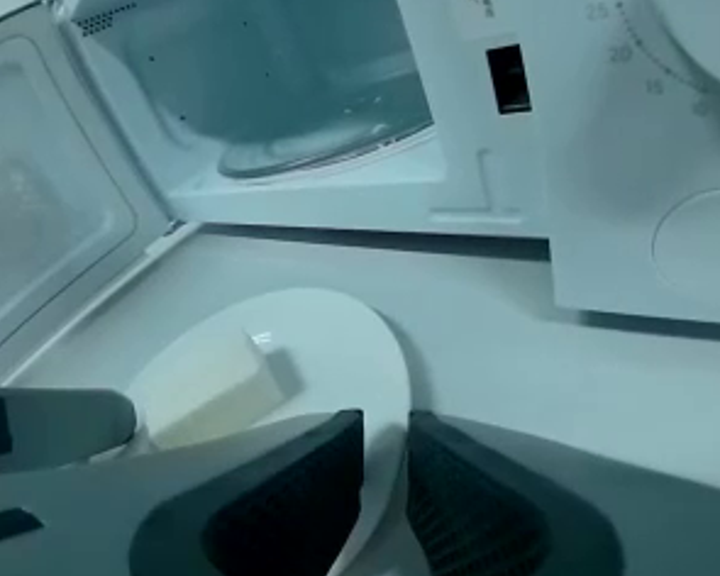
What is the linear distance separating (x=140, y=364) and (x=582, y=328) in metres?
0.238

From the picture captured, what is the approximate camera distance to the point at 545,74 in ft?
0.226

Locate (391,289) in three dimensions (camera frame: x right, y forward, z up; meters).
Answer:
(0.016, 0.182, -0.001)

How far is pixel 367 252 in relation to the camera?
0.699 ft

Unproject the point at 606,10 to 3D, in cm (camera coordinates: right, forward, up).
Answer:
(4.8, 5.0, 5.2)

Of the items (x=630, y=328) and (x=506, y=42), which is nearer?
(x=506, y=42)

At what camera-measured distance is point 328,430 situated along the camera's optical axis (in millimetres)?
103

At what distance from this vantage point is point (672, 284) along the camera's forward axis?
3.33 inches

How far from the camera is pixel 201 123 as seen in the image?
0.341 metres

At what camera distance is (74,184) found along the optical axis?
0.863 feet

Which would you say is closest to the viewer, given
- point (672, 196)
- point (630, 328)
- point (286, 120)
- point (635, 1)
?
point (635, 1)

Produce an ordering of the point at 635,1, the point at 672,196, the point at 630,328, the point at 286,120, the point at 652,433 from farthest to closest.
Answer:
the point at 286,120
the point at 630,328
the point at 652,433
the point at 672,196
the point at 635,1

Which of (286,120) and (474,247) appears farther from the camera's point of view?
(286,120)

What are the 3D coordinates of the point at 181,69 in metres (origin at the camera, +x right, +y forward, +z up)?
(-0.185, 0.314, 0.214)

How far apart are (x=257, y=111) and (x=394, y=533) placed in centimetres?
41.0

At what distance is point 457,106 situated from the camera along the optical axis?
116mm

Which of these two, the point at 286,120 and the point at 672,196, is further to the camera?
the point at 286,120

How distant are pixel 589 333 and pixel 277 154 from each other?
234 millimetres

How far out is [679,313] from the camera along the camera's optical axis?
0.090 m

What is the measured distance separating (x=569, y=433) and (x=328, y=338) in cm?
10.1

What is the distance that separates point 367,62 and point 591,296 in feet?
1.321

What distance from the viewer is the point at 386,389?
13.8 centimetres

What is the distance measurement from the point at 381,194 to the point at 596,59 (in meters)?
0.118
